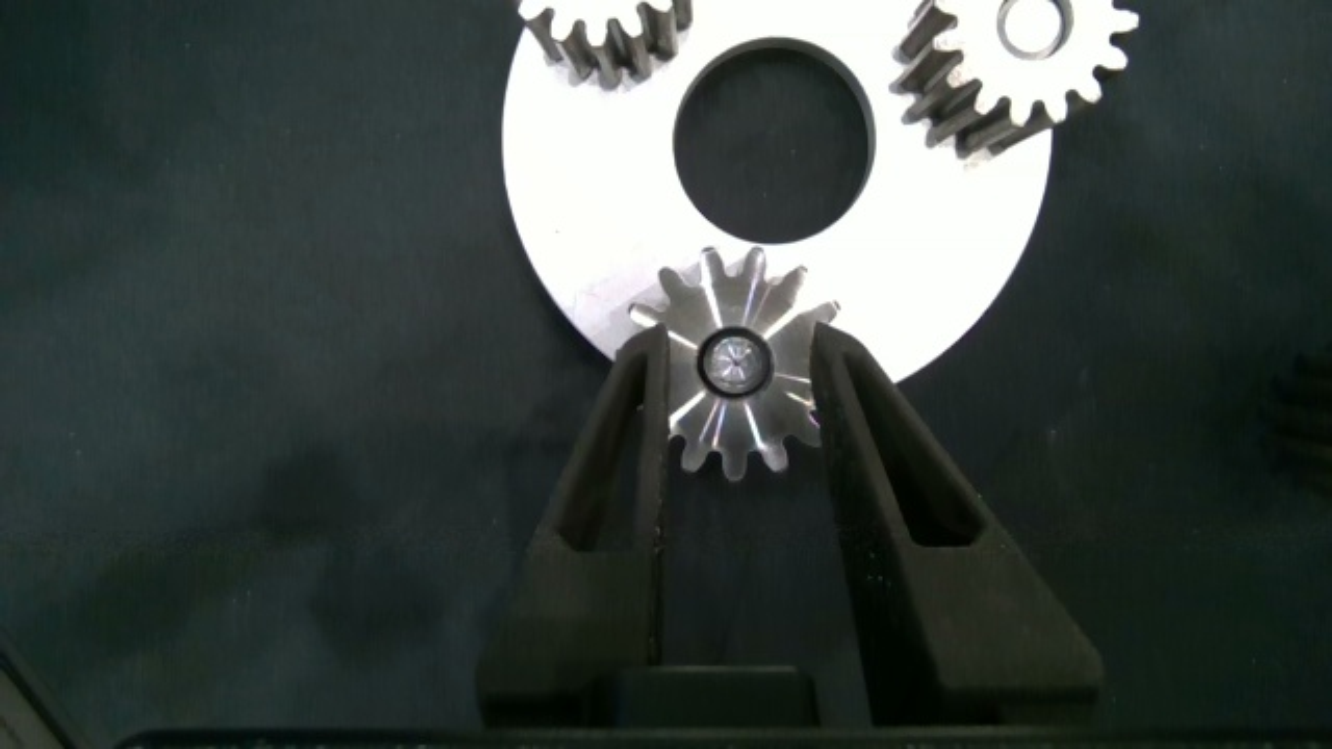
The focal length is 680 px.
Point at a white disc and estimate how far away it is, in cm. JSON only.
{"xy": [958, 229], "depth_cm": 16.6}
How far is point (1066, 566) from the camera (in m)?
0.181
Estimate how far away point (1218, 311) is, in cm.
17.2
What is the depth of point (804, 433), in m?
0.136
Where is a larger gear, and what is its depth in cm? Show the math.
Pixel: (733, 390)
Opposite edges: (714, 252), (786, 462)
Size in pixels = √((786 − 714)² + (462 − 252)²) = 222 px
Physical size ≈ 4.6 cm
Depth = focal length × physical size ÷ size in pixels = 680 × 4.6 ÷ 222 = 14.1 cm
